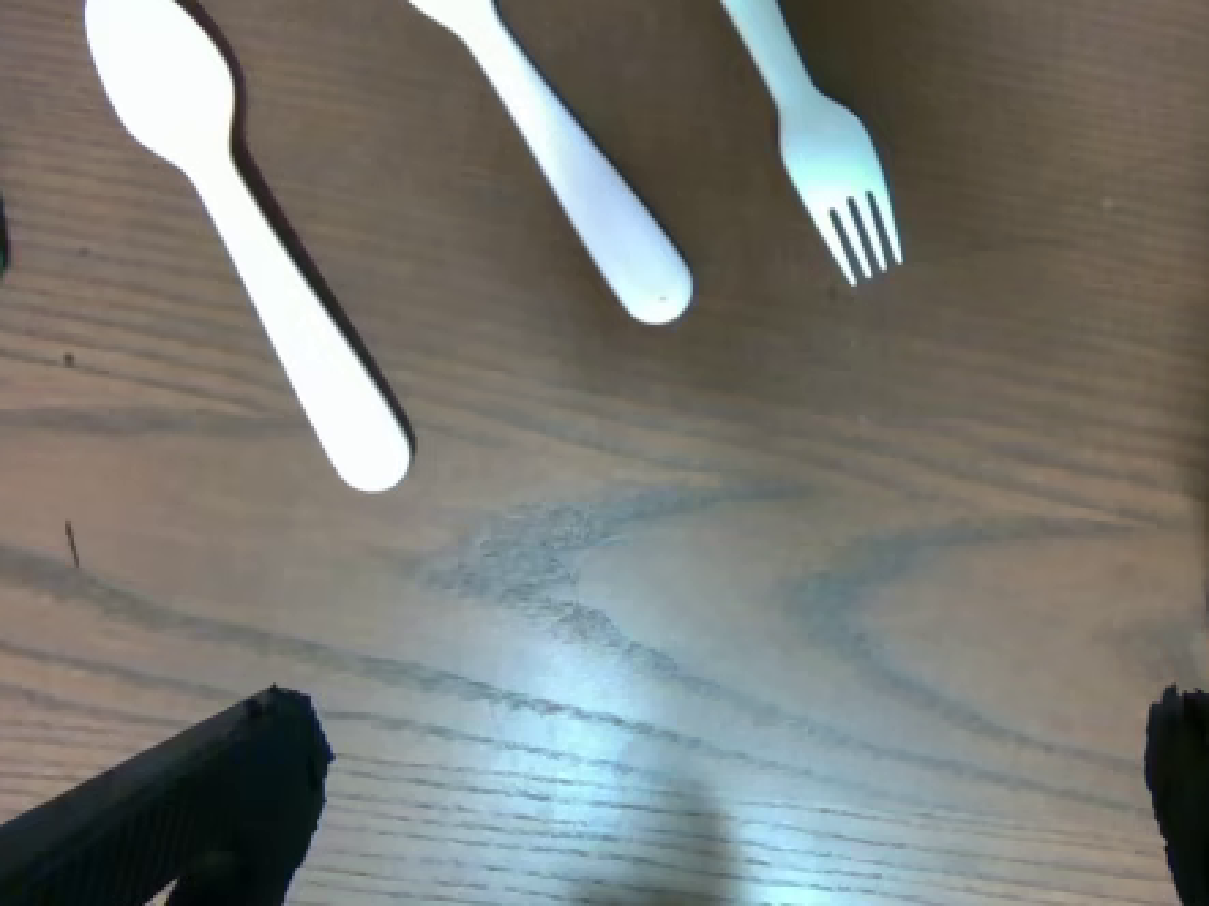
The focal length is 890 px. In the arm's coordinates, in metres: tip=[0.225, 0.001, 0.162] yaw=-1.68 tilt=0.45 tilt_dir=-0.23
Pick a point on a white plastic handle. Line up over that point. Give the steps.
White plastic handle: at (353, 421)
Spot straight below the gripper: (689, 533)
Offset right in the picture ≈ -0.100 m
Offset up in the picture ≈ 0.033 m
Picture right, in the arm's axes = (cos(yaw), sin(yaw)) = (cos(-1.68), sin(-1.68)) = (-0.109, -0.994)
Picture up, in the arm's axes = (-sin(yaw), cos(yaw)) = (0.994, -0.109)
Move = offset right × picture right + offset up × picture up = -0.100 × (-0.109, -0.994) + 0.033 × (0.994, -0.109) = (0.044, 0.096) m
New position = tip + move = (0.225, 0.001) + (0.044, 0.096) = (0.269, 0.097) m
Length of the move = √(0.044² + 0.096²) = 0.106 m
Lined up already (within 0.02 m)? 0.106 ≥ 0.02, so no
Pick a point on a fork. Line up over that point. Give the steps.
Fork: at (825, 151)
Spot straight below the gripper: (689, 533)
Offset right in the picture ≈ 0.038 m
Offset up in the picture ≈ 0.114 m
Picture right, in the arm's axes = (cos(yaw), sin(yaw)) = (cos(-1.68), sin(-1.68)) = (-0.109, -0.994)
Picture up, in the arm's axes = (-sin(yaw), cos(yaw)) = (0.994, -0.109)
Move = offset right × picture right + offset up × picture up = 0.038 × (-0.109, -0.994) + 0.114 × (0.994, -0.109) = (0.109, -0.050) m
New position = tip + move = (0.225, 0.001) + (0.109, -0.050) = (0.334, -0.049) m
Length of the move = √(0.109² + (-0.050)²) = 0.120 m
Lined up already (within 0.02 m)? 0.120 ≥ 0.02, so no
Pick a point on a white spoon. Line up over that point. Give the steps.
White spoon: at (159, 58)
Spot straight below the gripper: (689, 533)
Offset right in the picture ≈ -0.157 m
Offset up in the picture ≈ 0.138 m
Picture right, in the arm's axes = (cos(yaw), sin(yaw)) = (cos(-1.68), sin(-1.68)) = (-0.109, -0.994)
Picture up, in the arm's axes = (-sin(yaw), cos(yaw)) = (0.994, -0.109)
Move = offset right × picture right + offset up × picture up = -0.157 × (-0.109, -0.994) + 0.138 × (0.994, -0.109) = (0.154, 0.141) m
New position = tip + move = (0.225, 0.001) + (0.154, 0.141) = (0.379, 0.142) m
Length of the move = √(0.154² + 0.141²) = 0.209 m
Lined up already (within 0.02 m)? 0.209 ≥ 0.02, so no
